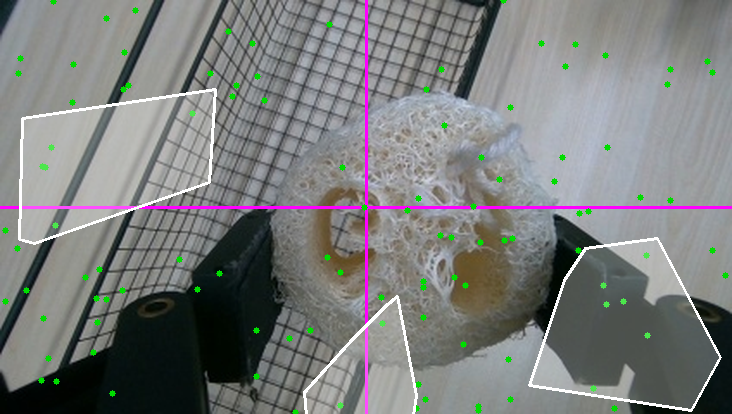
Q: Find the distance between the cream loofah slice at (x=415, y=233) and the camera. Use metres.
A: 0.078 m
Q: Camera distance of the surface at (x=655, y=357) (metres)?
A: 0.062 m
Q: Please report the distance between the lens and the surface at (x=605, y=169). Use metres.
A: 0.271 m
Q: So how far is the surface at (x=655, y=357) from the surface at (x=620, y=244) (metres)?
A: 0.242 m
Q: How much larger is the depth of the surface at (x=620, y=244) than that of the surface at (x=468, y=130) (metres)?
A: 0.187 m
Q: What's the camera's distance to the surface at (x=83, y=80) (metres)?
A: 0.288 m
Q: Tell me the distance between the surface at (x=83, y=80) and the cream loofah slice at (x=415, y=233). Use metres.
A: 0.328 m
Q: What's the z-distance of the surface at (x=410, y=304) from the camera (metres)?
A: 0.079 m
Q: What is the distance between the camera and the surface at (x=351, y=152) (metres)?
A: 0.078 m
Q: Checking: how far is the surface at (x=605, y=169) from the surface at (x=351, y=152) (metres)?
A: 0.262 m
